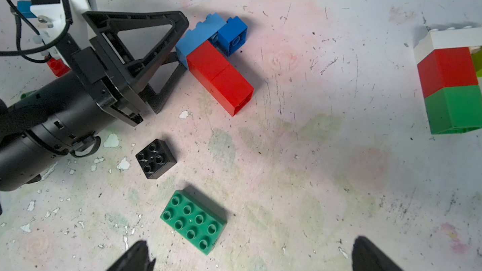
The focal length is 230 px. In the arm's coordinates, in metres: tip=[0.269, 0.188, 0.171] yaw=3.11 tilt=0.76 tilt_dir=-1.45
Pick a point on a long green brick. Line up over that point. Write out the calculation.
Long green brick: pixel (187, 215)
Where the gripper would land: (268, 213)
Error right in the image ~ -0.085 m
Error up in the image ~ -0.002 m
Image right, in the arm's axes = (cos(yaw), sin(yaw)) = (cos(3.11), sin(3.11)) = (-1.000, 0.032)
Image up, in the arm's axes = (-sin(yaw), cos(yaw)) = (-0.032, -1.000)
Move = error right * image right + error up * image up = -0.085 * (-1.000, 0.032) + (-0.002) * (-0.032, -1.000) = (0.085, -0.001) m
Target = tip + move = (0.269, 0.188) + (0.085, -0.001) = (0.354, 0.187) m
Length of the move = sqrt(0.085**2 + (-0.001)**2) = 0.085 m
Lined up before moving (within 0.02 m)? 0.085 >= 0.02, so no
